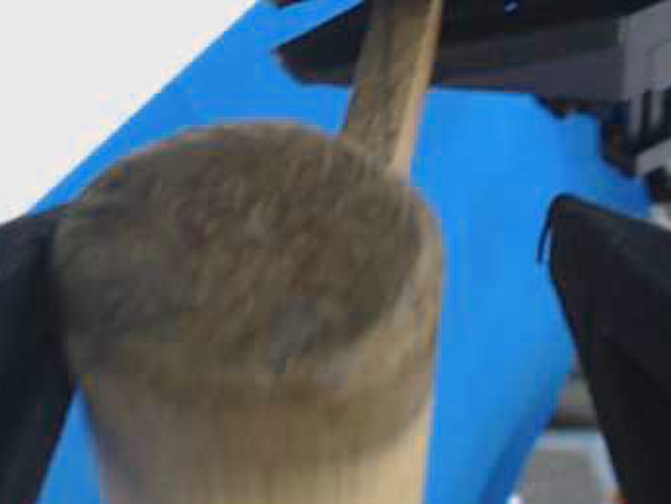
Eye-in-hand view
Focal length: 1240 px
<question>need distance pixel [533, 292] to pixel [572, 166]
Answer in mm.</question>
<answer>It's about 94 millimeters.</answer>
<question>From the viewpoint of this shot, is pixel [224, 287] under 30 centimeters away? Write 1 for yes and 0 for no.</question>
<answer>1</answer>
